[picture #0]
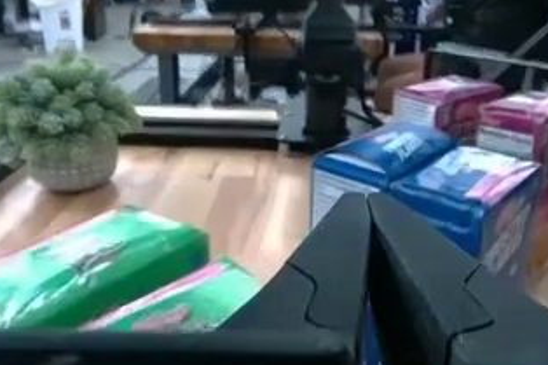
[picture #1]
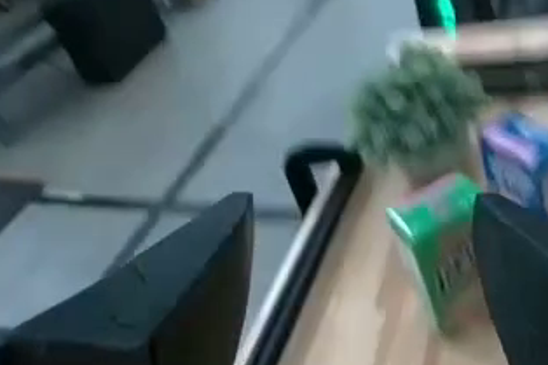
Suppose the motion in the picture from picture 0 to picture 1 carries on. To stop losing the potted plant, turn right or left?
right
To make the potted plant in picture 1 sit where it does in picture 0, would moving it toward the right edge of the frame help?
no
